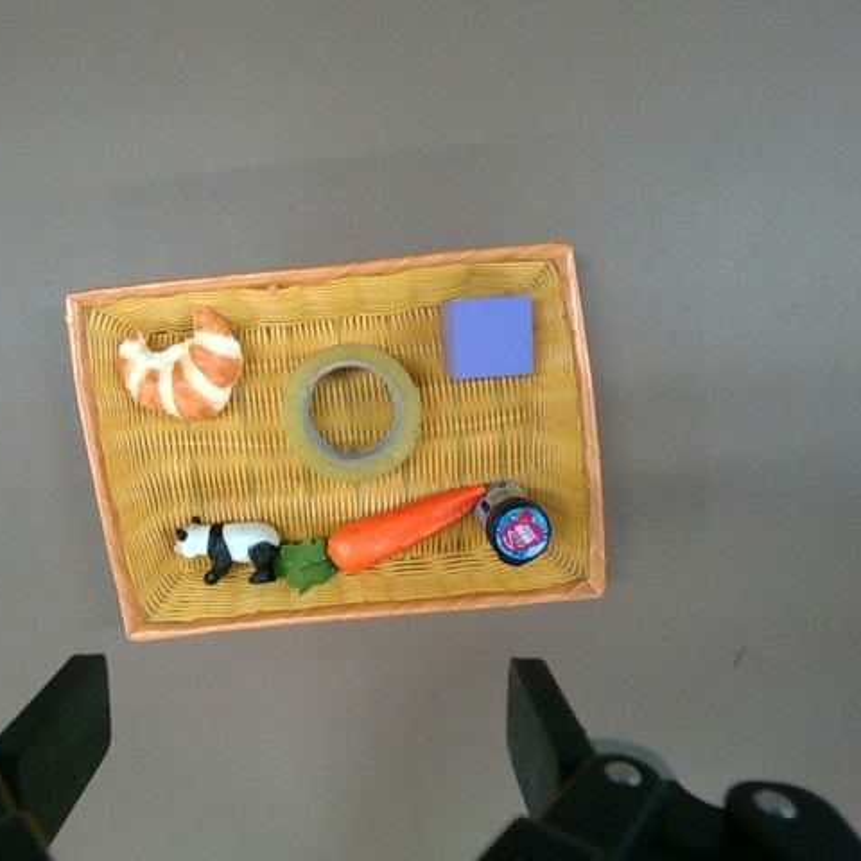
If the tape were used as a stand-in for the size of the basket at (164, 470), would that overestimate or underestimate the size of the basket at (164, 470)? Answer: underestimate
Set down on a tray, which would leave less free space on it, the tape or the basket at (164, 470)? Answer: the basket
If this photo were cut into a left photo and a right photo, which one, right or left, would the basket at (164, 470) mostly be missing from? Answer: right
